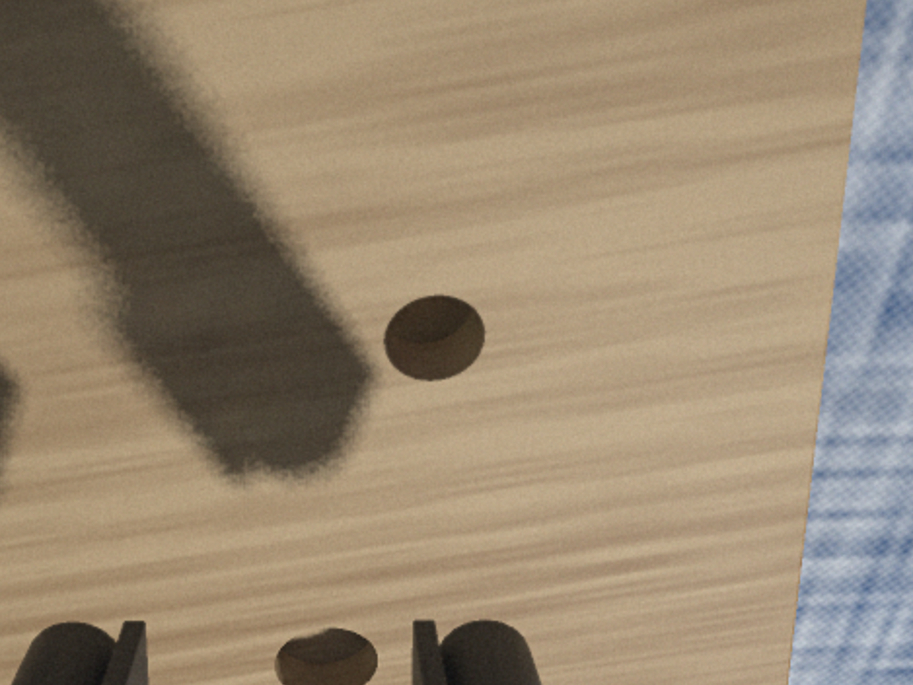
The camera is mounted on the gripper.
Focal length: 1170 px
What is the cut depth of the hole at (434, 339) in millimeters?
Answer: Roughly 7 mm
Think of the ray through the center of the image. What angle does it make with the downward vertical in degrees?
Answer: Roughly 34 degrees
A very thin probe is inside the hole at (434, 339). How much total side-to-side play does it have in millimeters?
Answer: Roughly 10 mm
